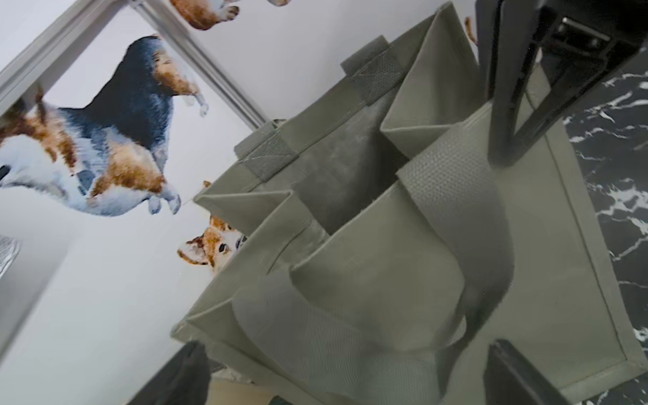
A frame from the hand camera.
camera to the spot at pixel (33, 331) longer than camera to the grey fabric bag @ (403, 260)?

yes

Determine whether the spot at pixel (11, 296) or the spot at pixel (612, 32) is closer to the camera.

spot at pixel (612, 32)

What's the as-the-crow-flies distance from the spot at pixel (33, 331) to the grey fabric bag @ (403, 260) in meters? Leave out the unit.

0.496

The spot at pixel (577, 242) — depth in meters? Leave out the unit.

0.226

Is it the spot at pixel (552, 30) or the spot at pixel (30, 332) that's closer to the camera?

spot at pixel (552, 30)

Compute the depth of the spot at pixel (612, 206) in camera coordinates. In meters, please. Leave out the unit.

0.389

